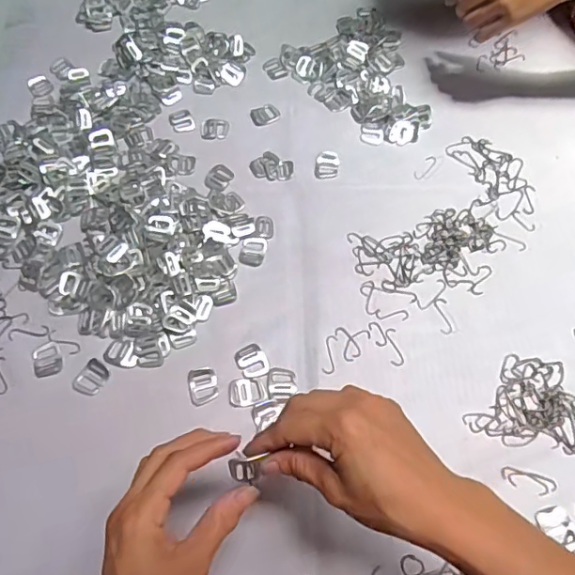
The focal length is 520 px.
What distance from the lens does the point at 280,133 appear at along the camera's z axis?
63.6 centimetres

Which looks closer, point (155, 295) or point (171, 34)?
point (155, 295)

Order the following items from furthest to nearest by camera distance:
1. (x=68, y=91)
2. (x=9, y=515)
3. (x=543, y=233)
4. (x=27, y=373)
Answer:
(x=68, y=91) → (x=543, y=233) → (x=27, y=373) → (x=9, y=515)

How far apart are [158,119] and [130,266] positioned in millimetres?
215

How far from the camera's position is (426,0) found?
743 millimetres

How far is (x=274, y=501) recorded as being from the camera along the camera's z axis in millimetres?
449

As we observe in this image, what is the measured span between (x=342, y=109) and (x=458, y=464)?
1.408 feet

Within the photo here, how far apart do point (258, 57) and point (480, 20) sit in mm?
275

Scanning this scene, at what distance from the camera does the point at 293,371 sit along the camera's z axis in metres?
0.502

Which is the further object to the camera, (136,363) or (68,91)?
(68,91)

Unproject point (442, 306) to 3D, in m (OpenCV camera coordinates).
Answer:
(0.158, 0.020, 0.535)

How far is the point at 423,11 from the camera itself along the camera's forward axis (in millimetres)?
733

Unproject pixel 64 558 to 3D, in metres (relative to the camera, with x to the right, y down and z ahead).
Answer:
(-0.186, 0.226, 0.437)

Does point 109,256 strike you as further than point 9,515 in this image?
Yes

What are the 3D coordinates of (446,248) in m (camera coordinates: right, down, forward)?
(0.172, -0.042, 0.565)

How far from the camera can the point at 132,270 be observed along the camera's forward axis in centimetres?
53.3

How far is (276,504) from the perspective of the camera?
0.448 m

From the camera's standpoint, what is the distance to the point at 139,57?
67.6cm

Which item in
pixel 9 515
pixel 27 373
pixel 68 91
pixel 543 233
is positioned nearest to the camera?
pixel 9 515

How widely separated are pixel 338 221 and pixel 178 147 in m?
0.213

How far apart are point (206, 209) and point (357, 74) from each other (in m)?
0.273

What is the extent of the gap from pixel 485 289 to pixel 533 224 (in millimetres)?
104

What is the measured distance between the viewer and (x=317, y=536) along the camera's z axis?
44.2 centimetres
